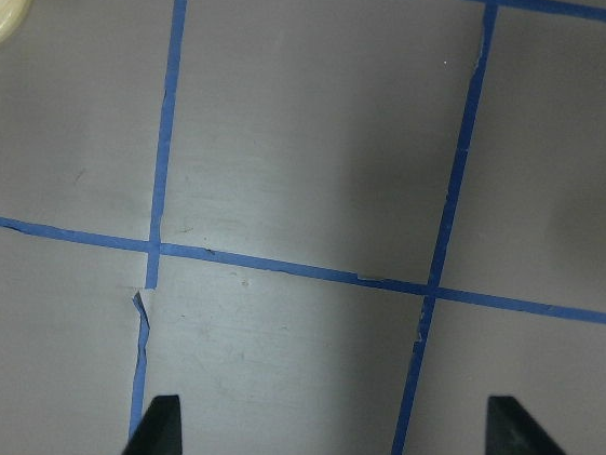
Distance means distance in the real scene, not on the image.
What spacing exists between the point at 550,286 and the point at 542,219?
0.191 feet

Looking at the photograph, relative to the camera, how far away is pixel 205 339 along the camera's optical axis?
0.441m

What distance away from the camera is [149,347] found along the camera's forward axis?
0.443 metres

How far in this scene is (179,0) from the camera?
39.2cm

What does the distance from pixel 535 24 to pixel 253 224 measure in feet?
0.890

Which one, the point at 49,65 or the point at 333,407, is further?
the point at 333,407

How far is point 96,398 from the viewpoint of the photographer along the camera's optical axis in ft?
1.487

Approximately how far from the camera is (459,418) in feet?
1.477

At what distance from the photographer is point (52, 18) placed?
0.396 meters

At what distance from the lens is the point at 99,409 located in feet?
1.494

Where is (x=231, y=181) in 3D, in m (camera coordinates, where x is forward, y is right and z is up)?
(0.416, -0.059, 0.039)

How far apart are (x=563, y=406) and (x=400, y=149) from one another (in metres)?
0.270

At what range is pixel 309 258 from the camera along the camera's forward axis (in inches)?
16.78

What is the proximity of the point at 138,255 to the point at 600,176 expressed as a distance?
387mm

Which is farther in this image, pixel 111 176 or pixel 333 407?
pixel 333 407

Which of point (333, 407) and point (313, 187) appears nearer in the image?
point (313, 187)

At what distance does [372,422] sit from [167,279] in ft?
0.730

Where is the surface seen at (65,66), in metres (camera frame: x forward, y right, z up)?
(0.402, -0.193, 0.131)

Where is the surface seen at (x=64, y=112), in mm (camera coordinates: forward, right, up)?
(408, -197, 94)

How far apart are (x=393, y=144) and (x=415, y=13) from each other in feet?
0.331

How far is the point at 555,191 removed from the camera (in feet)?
1.353
